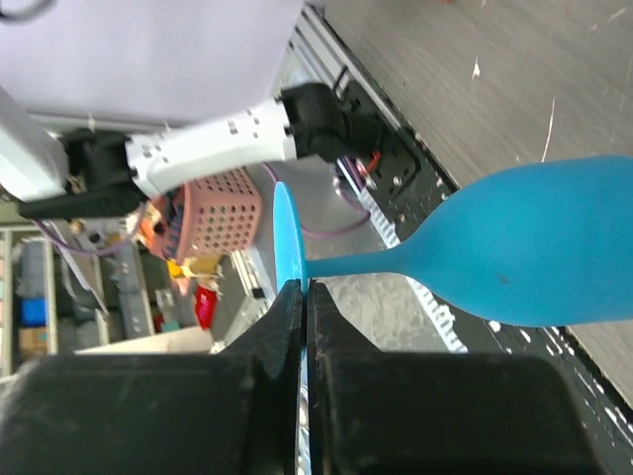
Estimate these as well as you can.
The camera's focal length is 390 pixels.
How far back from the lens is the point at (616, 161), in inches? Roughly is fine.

approximately 7in

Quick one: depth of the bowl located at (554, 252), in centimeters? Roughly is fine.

approximately 15cm

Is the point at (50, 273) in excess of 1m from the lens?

yes

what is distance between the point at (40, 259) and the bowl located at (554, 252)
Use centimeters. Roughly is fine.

approximately 396cm

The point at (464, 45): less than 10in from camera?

no

